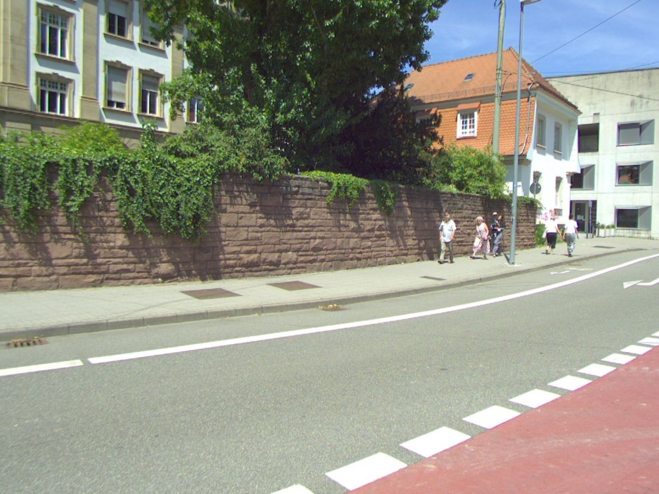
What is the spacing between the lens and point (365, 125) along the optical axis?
18.3 meters

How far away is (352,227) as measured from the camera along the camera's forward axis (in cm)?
1416

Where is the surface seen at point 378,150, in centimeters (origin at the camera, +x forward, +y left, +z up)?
(1928, -187, 354)

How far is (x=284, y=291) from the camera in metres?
10.2

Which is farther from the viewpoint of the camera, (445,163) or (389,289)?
(445,163)

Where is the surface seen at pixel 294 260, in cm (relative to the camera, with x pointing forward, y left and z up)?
(1276, 87, -32)

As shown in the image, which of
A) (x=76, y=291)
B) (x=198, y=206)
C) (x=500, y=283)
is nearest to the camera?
(x=76, y=291)

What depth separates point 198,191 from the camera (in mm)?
10512

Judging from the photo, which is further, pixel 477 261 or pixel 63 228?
pixel 477 261

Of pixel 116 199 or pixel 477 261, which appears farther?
pixel 477 261

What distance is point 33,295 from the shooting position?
28.9ft

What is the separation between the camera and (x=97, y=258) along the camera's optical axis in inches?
387

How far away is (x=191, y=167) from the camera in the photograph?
34.7 feet

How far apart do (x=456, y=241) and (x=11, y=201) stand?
1445cm

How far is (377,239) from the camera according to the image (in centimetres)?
1513

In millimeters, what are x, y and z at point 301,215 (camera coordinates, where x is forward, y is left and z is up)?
(12755, 715, 776)

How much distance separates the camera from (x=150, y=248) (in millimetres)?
10373

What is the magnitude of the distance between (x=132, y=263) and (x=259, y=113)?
7928mm

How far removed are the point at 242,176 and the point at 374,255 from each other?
514 cm

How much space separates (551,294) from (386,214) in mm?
5599

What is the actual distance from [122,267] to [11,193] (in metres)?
2.31

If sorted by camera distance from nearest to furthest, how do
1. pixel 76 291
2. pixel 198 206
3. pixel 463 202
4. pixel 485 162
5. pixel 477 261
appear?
pixel 76 291
pixel 198 206
pixel 477 261
pixel 463 202
pixel 485 162

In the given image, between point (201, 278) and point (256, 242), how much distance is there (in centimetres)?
158
